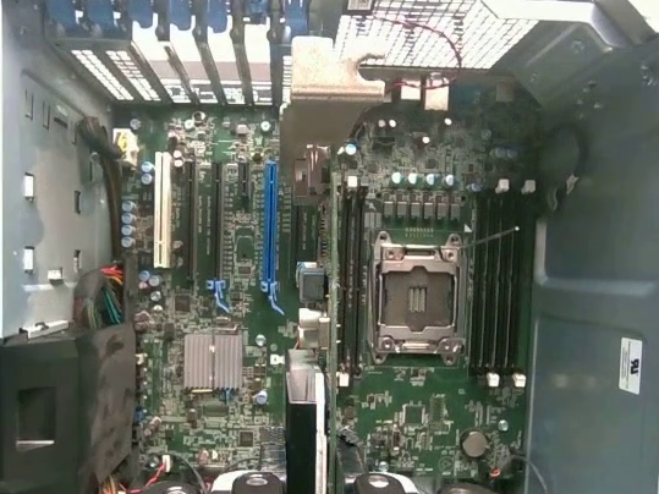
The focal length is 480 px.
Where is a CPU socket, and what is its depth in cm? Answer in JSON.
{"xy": [418, 281], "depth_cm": 37.3}
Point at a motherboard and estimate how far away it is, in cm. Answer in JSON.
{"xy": [435, 197], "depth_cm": 37.2}
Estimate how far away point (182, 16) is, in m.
0.25
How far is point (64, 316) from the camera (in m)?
0.29
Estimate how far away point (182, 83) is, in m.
0.33
